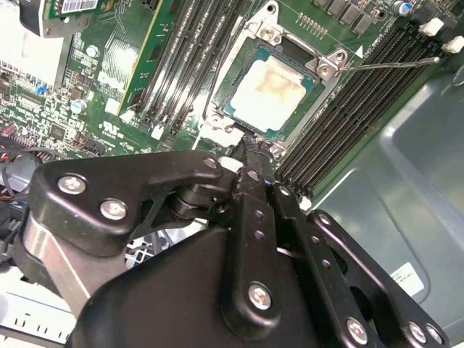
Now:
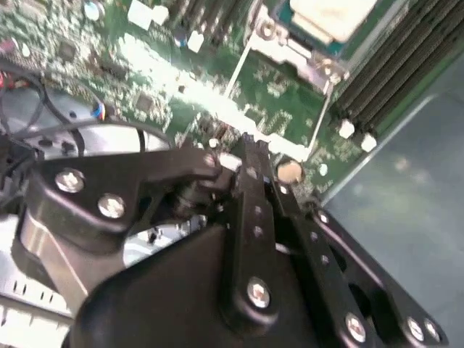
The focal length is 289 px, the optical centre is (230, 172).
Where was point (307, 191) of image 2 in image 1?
hidden
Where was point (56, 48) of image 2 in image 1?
[49, 130]
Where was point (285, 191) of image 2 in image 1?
on the gripper
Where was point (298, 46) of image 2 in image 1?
[241, 132]
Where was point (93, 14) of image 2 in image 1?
[76, 109]
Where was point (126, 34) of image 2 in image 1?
[104, 121]
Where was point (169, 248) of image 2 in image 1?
on the gripper
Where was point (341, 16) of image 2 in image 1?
[273, 112]
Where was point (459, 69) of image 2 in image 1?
[372, 149]
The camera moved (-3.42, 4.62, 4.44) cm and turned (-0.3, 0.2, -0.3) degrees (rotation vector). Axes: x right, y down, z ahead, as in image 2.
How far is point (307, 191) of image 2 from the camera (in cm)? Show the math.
Match in image 1: hidden, so can't triangulate
Estimated depth ≈ 24.6 cm
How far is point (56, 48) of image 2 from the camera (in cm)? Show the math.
Match in image 1: (49, 130)
Lens distortion: small
With the camera's turn undone = (49, 130) rotated by (0.3, -0.2, 0.3) degrees = (48, 127)
Parallax in y = 127 − 48 = 79 px
Pixels from centre = 127 − 172 = -45 px
Depth = (focal length × move down − pixels from centre × move ahead) ÷ parallax = (289 × 4.62 − (-45) × 4.44) ÷ 79 = (1335.18 − (-199.8)) ÷ 79 = 1534.98 ÷ 79 = 19.4 cm
